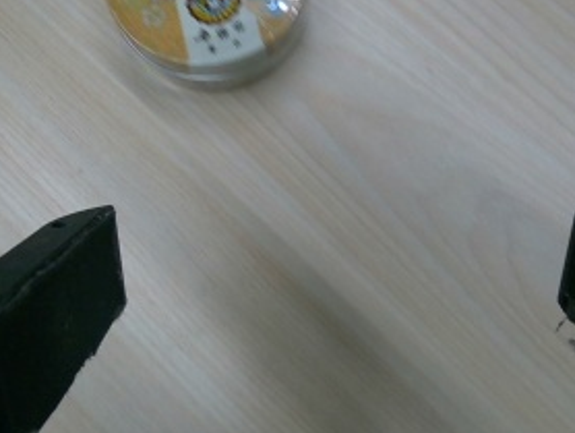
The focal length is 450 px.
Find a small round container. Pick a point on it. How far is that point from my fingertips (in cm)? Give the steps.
Where the fingertips would meet: pixel (334, 220), depth ≈ 11.2 cm
Small round container: pixel (207, 3), depth ≈ 15.4 cm
Ahead = object depth − fingertip depth = 15.4 − 11.2 = 4.2 cm
Right of the fingertips ≈ -4.0 cm
Down from the fingertips ≈ -7.2 cm
Straight-line distance = √(ahead² + right² + down²) = √(4.2² + (-4.0)² + (-7.2)²) = 9.2 cm
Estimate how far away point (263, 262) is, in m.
0.159
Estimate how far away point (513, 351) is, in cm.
15.6
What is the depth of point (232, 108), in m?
0.167
